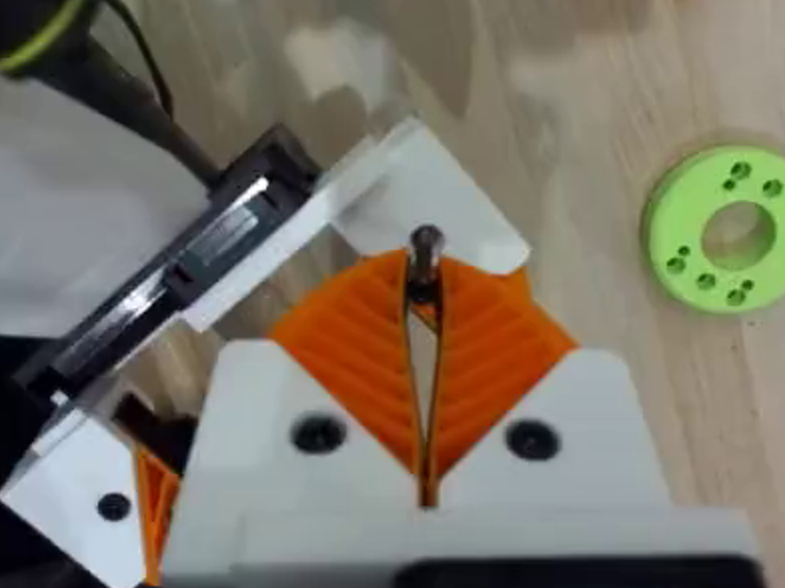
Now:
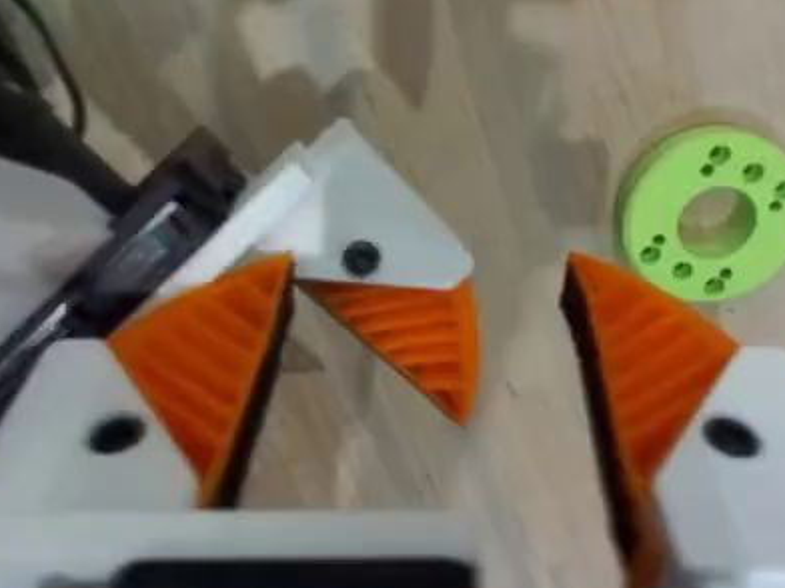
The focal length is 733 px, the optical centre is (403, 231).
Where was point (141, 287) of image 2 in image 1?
[232, 253]
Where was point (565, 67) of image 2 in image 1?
[595, 87]
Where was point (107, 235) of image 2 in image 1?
[205, 204]
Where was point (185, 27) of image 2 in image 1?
[244, 45]
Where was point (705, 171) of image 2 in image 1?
[727, 186]
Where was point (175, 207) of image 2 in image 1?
[264, 184]
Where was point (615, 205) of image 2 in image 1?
[642, 216]
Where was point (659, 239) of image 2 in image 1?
[684, 250]
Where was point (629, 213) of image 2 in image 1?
[656, 224]
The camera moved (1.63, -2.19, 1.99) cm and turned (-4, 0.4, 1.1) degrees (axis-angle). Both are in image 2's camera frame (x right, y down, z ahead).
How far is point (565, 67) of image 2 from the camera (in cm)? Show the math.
Same point in image 1: (595, 87)
Lens distortion: small
Corrected for the turn = (595, 87) rotated by (4, -0.4, -1.1) degrees = (589, 30)
Shift in y = 30 − 67 = -37 px
Pixels from centre = 30 − 231 = -201 px
Depth = (focal length × move down − pixels from centre × move ahead) / shift = (733 × (-2.19) − (-201) × 1.99) / (-37) = (-1605.27 − (-399.99)) / (-37) = -1205.28 / (-37) = 32.6 cm
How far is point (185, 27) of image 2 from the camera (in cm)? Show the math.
Same point in image 1: (244, 45)
Lens distortion: small
Corrected for the turn = (244, 45) rotated by (4, -0.4, -1.1) degrees = (231, -8)
Shift in x = 231 − 185 = 46 px
Pixels from centre = 231 − 403 = -172 px
Depth = (focal length × move right − pixels from centre × move ahead) / shift = (733 × 1.63 − (-172) × 1.99) / 46 = (1194.79 − (-342.28)) / 46 = 1537.07 / 46 = 33.4 cm
